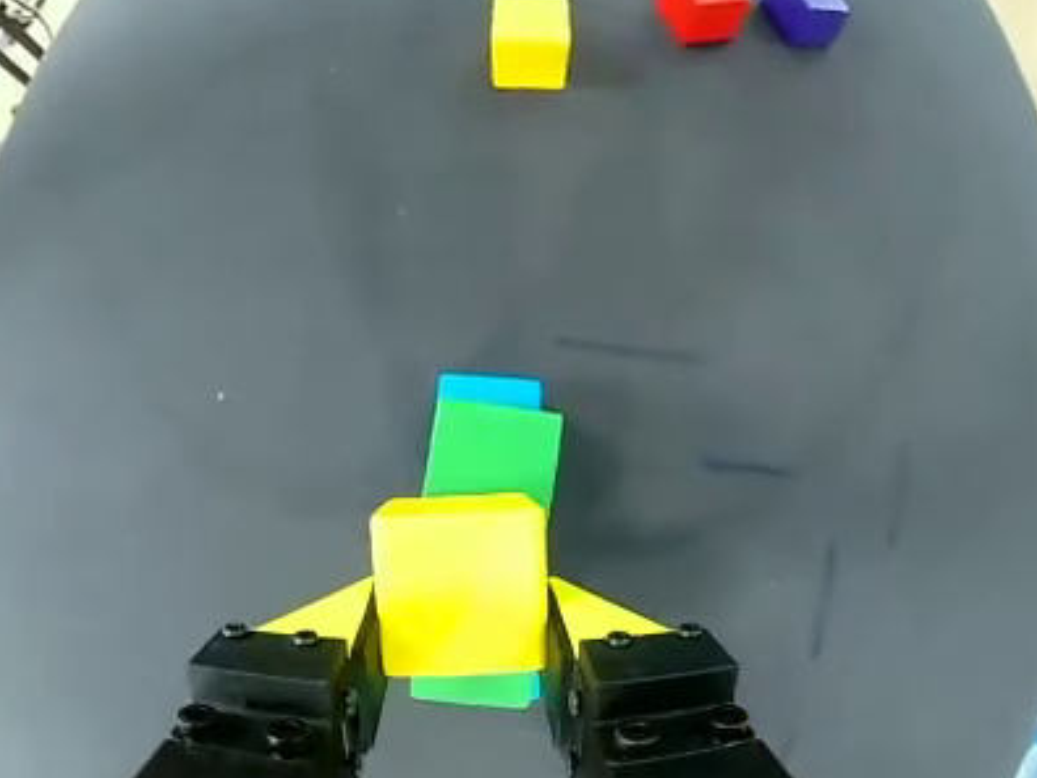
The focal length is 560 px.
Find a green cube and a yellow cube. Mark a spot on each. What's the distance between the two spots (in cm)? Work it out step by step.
Green cube: at (493, 449), depth ≈ 12.9 cm
Yellow cube: at (527, 22), depth ≈ 17.8 cm
Difference in the image plane ≈ 15.3 cm
Depth difference = 17.8 − 12.9 = 4.9 cm
Distance = √(difference in the image plane² + depth difference²) = √(15.3² + 4.9²) = 16.1 cm
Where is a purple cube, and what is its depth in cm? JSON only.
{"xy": [807, 9], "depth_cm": 17.8}
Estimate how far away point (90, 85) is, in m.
0.22
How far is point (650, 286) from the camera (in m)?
0.19
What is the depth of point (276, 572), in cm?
18.5
